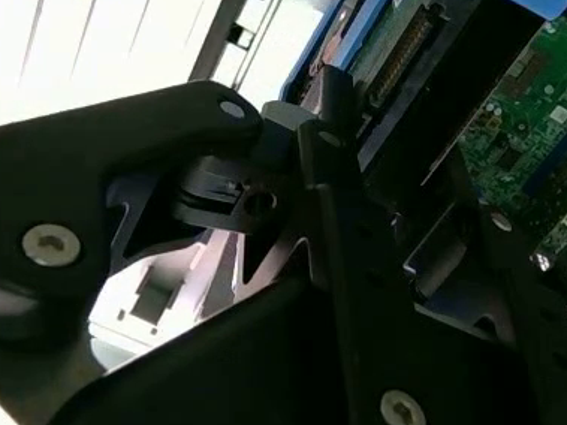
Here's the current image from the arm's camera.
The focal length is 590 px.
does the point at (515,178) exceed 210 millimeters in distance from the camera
Yep.
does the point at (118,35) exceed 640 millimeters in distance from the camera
Nope.
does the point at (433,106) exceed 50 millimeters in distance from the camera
Yep.
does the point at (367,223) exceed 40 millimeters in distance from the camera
Yep.
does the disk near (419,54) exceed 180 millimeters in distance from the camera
Nope.
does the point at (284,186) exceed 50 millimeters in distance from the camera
Yep.
